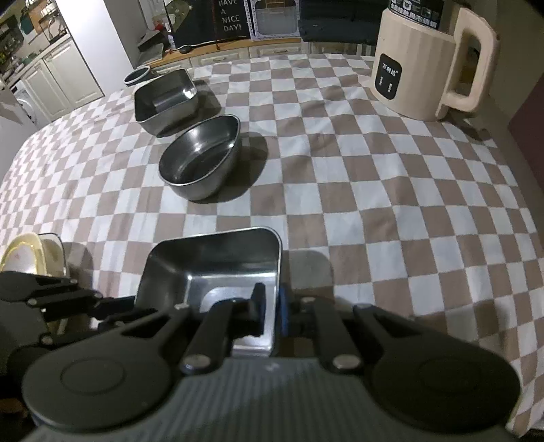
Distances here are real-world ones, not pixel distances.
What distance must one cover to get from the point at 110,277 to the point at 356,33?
1.778m

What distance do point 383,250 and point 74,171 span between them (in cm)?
50.6

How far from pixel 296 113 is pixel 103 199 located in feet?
1.020

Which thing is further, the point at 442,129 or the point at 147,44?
the point at 147,44

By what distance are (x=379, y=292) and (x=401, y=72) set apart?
11.71 inches

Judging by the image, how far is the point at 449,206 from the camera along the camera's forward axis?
25.2 centimetres

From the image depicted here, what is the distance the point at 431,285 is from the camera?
21.6cm

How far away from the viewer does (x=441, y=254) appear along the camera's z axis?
229 millimetres

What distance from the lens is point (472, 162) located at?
278mm

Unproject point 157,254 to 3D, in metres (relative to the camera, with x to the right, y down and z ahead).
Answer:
(-0.101, 0.021, 0.206)

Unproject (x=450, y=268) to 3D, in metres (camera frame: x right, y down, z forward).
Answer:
(0.191, 0.040, 0.221)

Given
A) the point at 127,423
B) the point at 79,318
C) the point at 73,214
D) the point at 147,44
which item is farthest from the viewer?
the point at 147,44

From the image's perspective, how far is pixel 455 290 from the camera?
0.686ft

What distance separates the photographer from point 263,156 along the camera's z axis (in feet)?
1.010

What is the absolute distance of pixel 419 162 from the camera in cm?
28.3

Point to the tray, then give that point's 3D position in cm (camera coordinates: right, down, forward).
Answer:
(210,269), at (-5.6, 3.6, 22.6)

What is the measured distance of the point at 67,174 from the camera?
352mm
